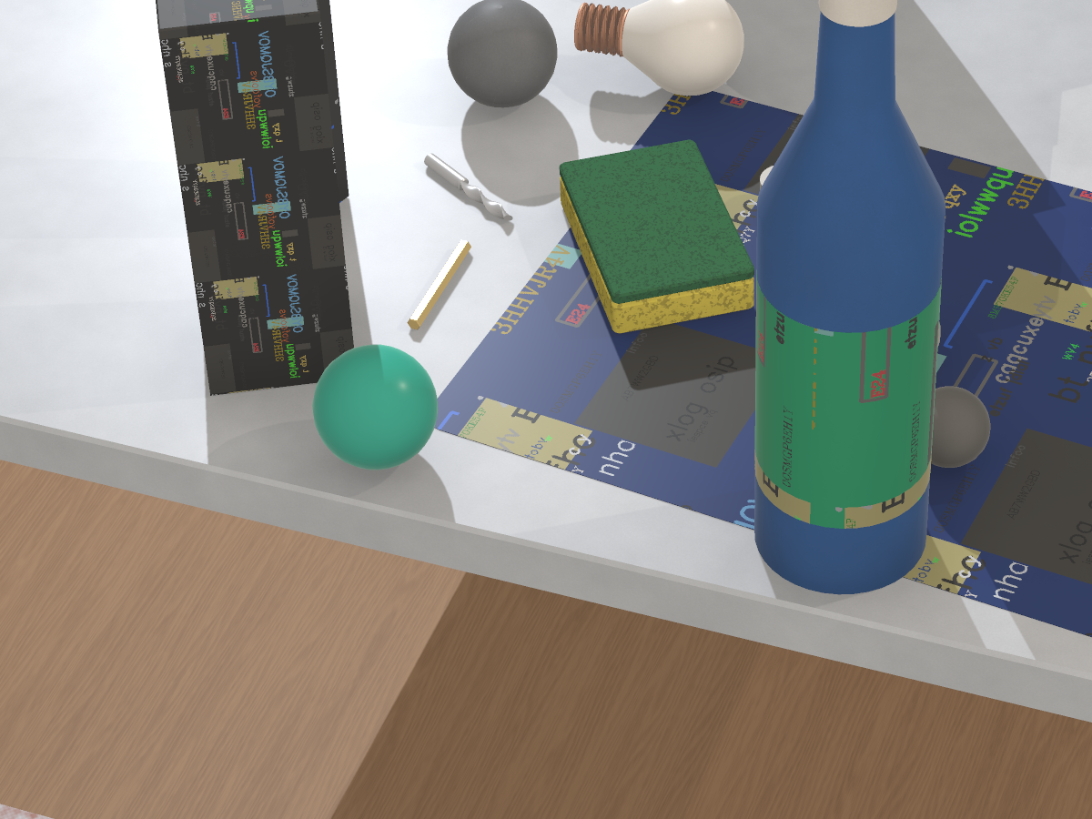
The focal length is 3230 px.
1. From the box at pixel [257, 187], how far is the bulb at pixel [668, 41] in feet?
1.0 feet
2. From the ball at pixel [375, 407], how far is the surface at [665, 211] in feet?
0.7 feet
3. From the surface at [481, 794], how far is the surface at [137, 434] in feet?
3.2 feet
4. From the surface at [267, 813], how far is the surface at [662, 296] in feet?
3.3 feet
